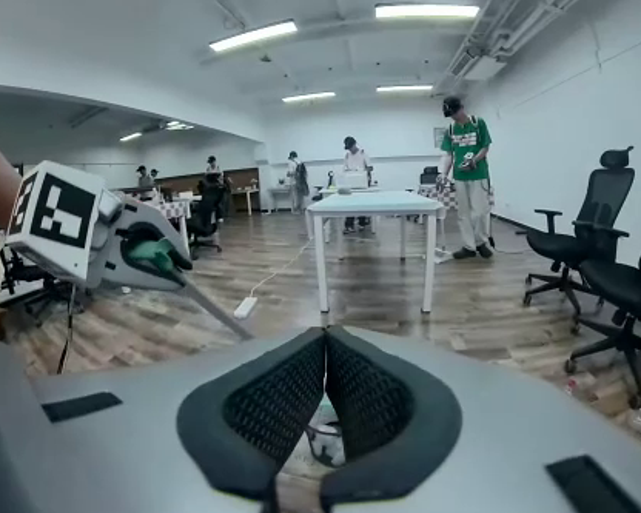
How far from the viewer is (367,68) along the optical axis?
396.4cm

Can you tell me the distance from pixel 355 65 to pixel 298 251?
4.161 metres

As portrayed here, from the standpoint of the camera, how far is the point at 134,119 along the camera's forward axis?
15.088ft

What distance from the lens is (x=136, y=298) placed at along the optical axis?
1786 millimetres

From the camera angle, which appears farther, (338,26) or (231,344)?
(338,26)

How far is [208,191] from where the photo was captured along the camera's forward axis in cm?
271.9

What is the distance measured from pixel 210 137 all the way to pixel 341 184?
4914mm

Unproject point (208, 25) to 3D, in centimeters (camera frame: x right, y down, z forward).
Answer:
(-176.6, -338.3, 225.5)

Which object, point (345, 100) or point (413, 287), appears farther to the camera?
point (345, 100)

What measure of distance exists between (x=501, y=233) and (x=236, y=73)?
594.0 cm

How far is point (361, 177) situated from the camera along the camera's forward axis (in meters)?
3.074

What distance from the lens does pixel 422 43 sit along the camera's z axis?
2.887 meters

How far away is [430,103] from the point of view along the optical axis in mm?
4883

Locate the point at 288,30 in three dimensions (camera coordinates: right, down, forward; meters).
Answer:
(-0.402, -2.624, 1.934)

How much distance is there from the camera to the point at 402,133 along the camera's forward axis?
17.452ft

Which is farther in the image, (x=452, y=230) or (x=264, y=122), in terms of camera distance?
(x=264, y=122)

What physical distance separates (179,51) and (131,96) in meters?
1.375
